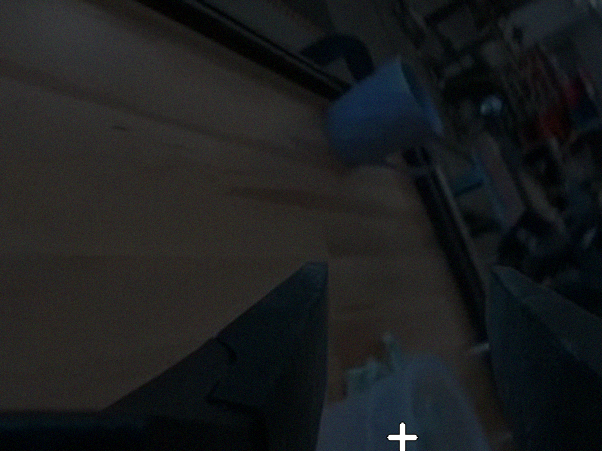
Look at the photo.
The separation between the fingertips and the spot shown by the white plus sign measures 8.7 inches.
